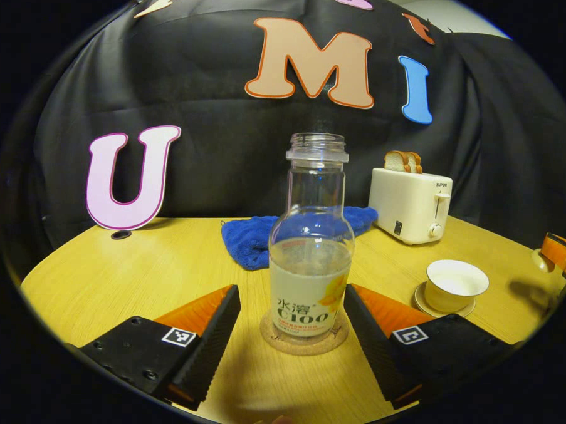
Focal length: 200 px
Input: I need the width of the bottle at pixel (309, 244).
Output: 1.9 inches
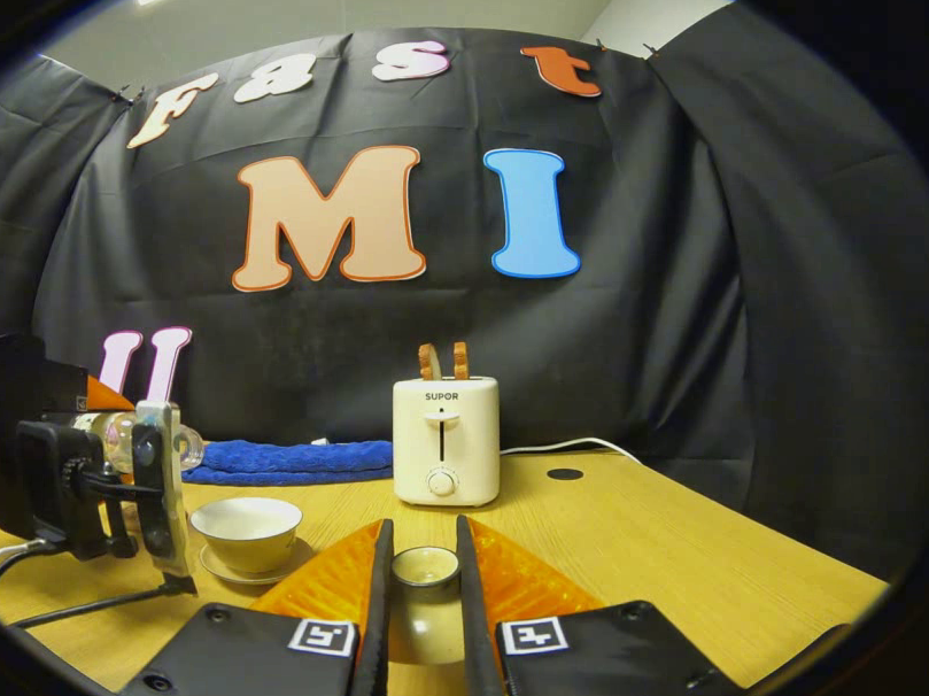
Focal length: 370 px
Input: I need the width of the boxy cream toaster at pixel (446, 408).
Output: 5.0 inches
